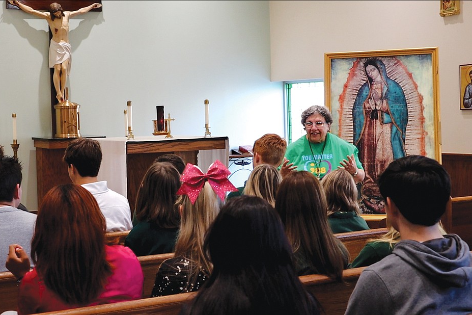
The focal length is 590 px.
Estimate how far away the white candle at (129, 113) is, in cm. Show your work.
Opposite edges: (129, 100), (129, 128)
True span ≈ 29.6 cm
Span in the image = 128 − 100 = 28 px
Depth = focal length × true span / span in the image = 590 × 29.6 / 28 = 623.7 cm
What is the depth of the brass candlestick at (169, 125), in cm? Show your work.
Opposite edges: (169, 112), (169, 138)
True span ≈ 27.3 cm
Span in the image = 138 − 112 = 26 px
Depth = focal length × true span / span in the image = 590 × 27.3 / 26 = 619.5 cm
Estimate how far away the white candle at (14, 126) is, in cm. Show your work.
Opposite edges: (13, 112), (15, 143)
True span ≈ 39.7 cm
Span in the image = √((15 − 13)² + (143 − 112)²) = 31 px
Depth = focal length × true span / span in the image = 590 × 39.7 / 31 = 755.6 cm
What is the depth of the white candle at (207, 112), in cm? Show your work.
Opposite edges: (206, 99), (207, 129)
True span ≈ 32.4 cm
Span in the image = √((207 − 206)² + (129 − 99)²) = 30 px
Depth = focal length × true span / span in the image = 590 × 32.4 / 30 = 637.2 cm
